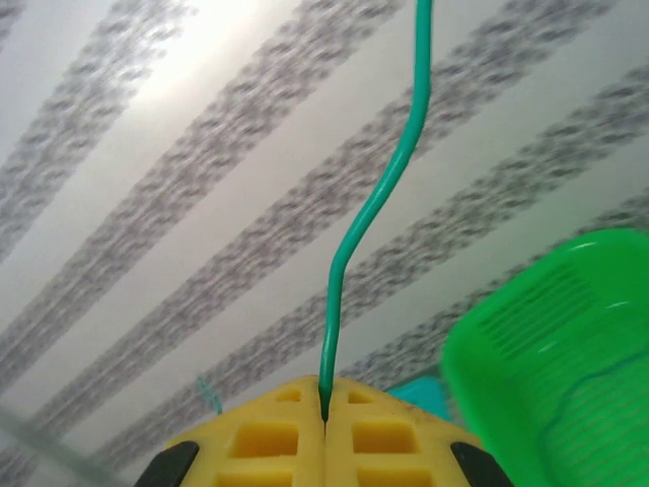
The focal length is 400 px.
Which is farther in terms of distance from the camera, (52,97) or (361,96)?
(52,97)

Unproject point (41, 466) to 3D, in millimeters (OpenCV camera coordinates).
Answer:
(-538, 414, 749)

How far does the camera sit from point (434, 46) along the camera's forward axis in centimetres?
40.8

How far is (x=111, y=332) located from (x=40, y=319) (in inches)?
4.62

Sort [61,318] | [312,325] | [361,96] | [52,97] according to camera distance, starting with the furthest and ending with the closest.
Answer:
[61,318] → [312,325] → [52,97] → [361,96]

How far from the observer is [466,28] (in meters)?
0.398

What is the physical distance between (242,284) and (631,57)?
51.8 centimetres

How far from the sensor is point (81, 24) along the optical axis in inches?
16.83

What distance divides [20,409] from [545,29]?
1.014 m

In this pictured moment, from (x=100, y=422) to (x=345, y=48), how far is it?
77.1cm

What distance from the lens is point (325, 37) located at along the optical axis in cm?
41.3

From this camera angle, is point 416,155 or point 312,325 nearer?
point 416,155

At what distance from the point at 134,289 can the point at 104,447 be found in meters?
0.412

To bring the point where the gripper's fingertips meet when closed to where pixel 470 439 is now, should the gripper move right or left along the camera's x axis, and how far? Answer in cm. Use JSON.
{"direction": "right", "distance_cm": 2.3}

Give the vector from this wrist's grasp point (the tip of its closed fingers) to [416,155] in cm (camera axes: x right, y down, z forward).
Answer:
(10.6, -14.2, 36.9)

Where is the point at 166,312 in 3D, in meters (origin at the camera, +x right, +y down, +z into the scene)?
(-0.241, 0.099, 0.606)

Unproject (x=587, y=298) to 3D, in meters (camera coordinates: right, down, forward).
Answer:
(0.329, 0.064, 0.494)

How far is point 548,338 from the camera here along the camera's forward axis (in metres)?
0.510

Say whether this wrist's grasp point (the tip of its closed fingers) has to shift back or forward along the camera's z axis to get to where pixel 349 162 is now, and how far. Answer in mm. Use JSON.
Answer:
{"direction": "forward", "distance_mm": 380}

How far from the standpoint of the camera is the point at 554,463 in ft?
1.346

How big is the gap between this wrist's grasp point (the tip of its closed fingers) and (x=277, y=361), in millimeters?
563

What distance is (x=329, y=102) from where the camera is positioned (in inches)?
17.48

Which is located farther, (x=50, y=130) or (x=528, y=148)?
(x=50, y=130)

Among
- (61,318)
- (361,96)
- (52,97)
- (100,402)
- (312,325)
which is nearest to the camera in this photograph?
(361,96)

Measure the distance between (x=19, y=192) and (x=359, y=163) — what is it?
45.5 cm

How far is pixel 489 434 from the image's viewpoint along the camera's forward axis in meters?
0.388

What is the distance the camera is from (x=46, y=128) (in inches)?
19.12
